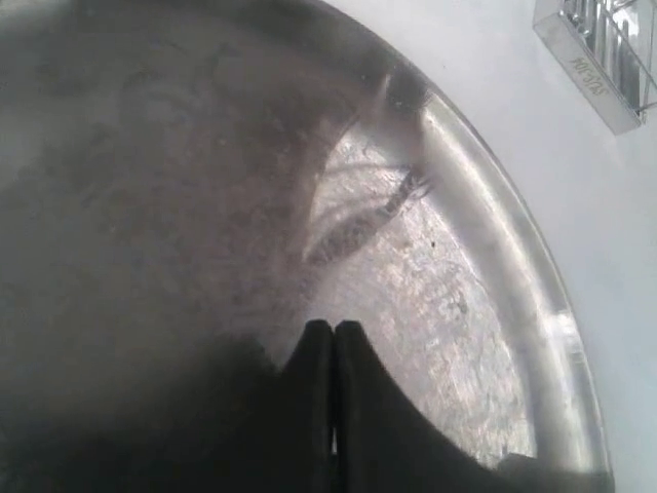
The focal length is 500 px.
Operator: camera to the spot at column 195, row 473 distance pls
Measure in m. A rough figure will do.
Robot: 0.06 metres.
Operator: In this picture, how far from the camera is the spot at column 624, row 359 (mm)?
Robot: 257 millimetres.
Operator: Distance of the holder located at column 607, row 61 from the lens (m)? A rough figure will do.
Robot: 0.31 metres.
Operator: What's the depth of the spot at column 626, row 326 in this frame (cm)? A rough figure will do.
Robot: 27 centimetres.
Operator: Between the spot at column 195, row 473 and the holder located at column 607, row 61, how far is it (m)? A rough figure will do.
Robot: 0.33 metres.
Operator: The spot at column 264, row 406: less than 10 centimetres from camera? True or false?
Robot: True.
